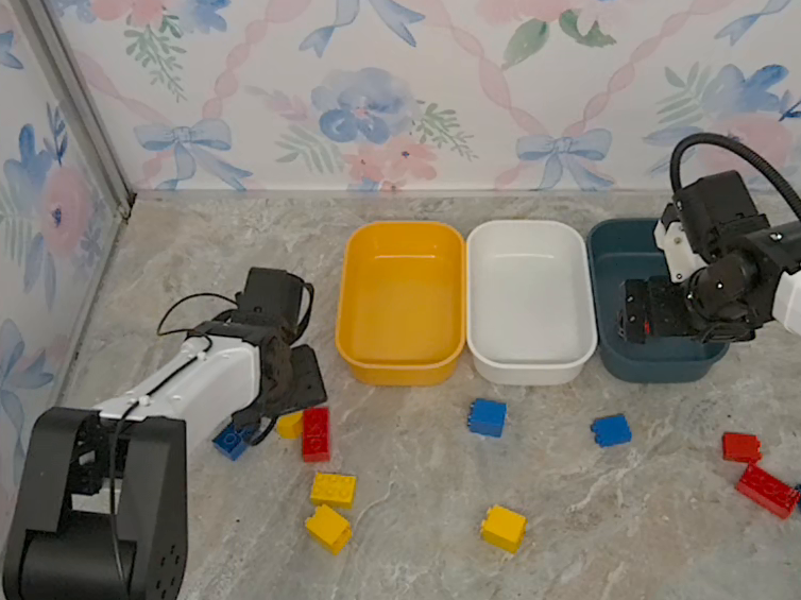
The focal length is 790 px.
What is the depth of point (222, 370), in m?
0.631
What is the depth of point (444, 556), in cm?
88.5
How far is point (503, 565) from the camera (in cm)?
87.9
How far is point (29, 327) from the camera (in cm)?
99.4
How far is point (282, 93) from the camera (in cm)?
112.8
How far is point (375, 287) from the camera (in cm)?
110.1
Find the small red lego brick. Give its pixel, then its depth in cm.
(734, 447), 96.3 cm
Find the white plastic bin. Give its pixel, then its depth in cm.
(530, 319), 107.7 cm
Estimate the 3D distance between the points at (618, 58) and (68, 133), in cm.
77.8
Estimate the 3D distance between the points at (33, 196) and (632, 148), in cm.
84.0
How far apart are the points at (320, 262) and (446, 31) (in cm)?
37.1
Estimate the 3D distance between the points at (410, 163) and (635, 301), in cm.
51.6
